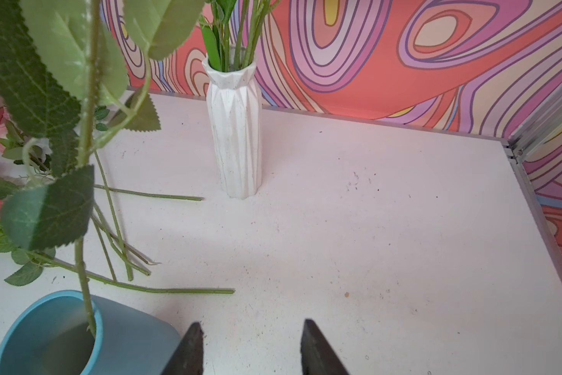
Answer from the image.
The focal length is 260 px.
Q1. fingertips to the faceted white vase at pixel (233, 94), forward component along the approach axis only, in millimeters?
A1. about 295 millimeters

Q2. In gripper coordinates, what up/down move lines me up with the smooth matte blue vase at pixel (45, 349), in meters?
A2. down 0.119 meters

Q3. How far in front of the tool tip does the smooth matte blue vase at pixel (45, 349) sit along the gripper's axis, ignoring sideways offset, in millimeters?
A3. about 72 millimeters

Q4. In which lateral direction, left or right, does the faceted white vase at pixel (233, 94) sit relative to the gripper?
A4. left

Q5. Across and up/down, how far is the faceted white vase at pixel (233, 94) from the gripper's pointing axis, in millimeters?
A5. left 26 millimeters, then up 38 millimeters

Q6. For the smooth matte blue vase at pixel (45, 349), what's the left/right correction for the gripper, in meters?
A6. left 0.170 meters

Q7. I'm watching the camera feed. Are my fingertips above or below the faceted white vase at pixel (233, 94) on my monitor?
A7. below

